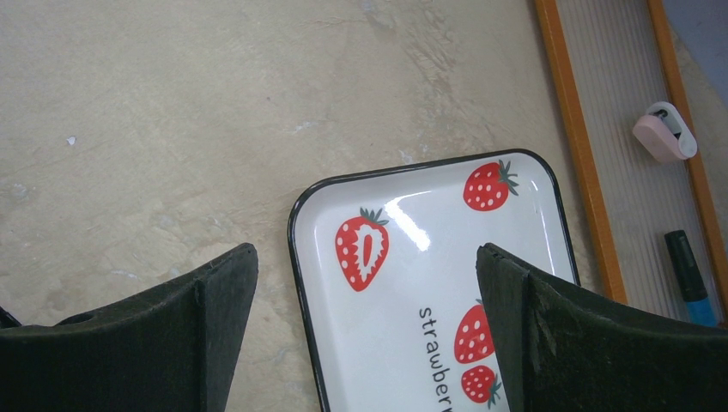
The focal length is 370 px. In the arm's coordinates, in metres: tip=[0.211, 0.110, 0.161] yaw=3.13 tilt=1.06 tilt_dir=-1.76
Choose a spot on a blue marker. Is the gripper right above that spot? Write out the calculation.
Blue marker: pixel (687, 275)
Where the gripper would land: (312, 257)
Error right in the picture ≈ 0.392 m
Error up in the picture ≈ -0.019 m
Picture right, in the arm's axes = (cos(yaw), sin(yaw)) = (cos(3.13), sin(3.13)) = (-1.000, 0.012)
Picture up, in the arm's axes = (-sin(yaw), cos(yaw)) = (-0.012, -1.000)
Move = error right × picture right + error up × picture up = 0.392 × (-1.000, 0.012) + (-0.019) × (-0.012, -1.000) = (-0.392, 0.024) m
Goal = tip + move = (0.211, 0.110) + (-0.392, 0.024) = (-0.181, 0.134) m
Length of the move = √((-0.392)² + 0.024²) = 0.393 m
Lined up (within 0.02 m)? 0.393 ≥ 0.02, so no
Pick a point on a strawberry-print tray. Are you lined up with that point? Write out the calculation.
Strawberry-print tray: pixel (412, 284)
Where the gripper would land: (312, 257)
Error right in the picture ≈ 0.087 m
Error up in the picture ≈ -0.023 m
Picture right, in the arm's axes = (cos(yaw), sin(yaw)) = (cos(3.13), sin(3.13)) = (-1.000, 0.012)
Picture up, in the arm's axes = (-sin(yaw), cos(yaw)) = (-0.012, -1.000)
Move = error right × picture right + error up × picture up = 0.087 × (-1.000, 0.012) + (-0.023) × (-0.012, -1.000) = (-0.087, 0.024) m
Goal = tip + move = (0.211, 0.110) + (-0.087, 0.024) = (0.124, 0.134) m
Length of the move = √((-0.087)² + 0.024²) = 0.090 m
Lined up (within 0.02 m)? 0.090 ≥ 0.02, so no
